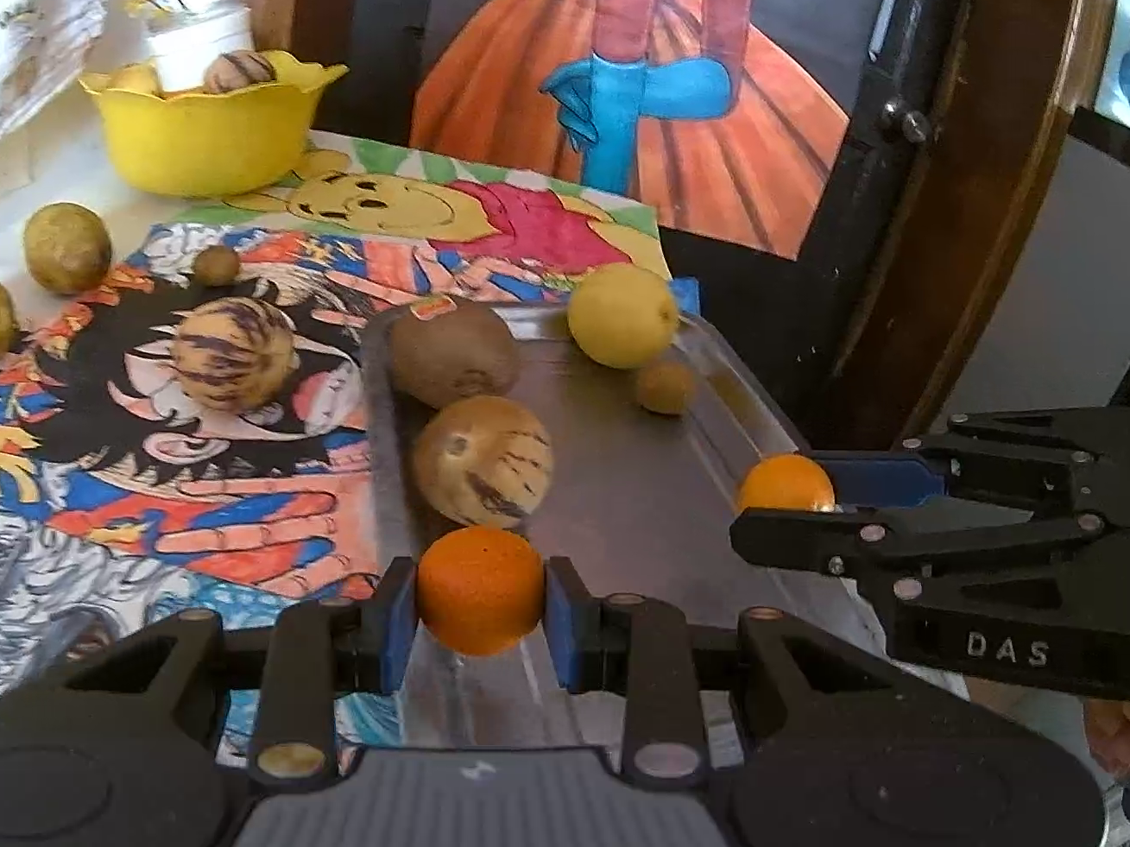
I'm curious how wide the yellow fruit seen at (625, 316) is. Measure in mm.
Looks like 56 millimetres.

what depth is the brown kiwi seen at (452, 347) at
Measure in mm.
It's about 265 millimetres away.

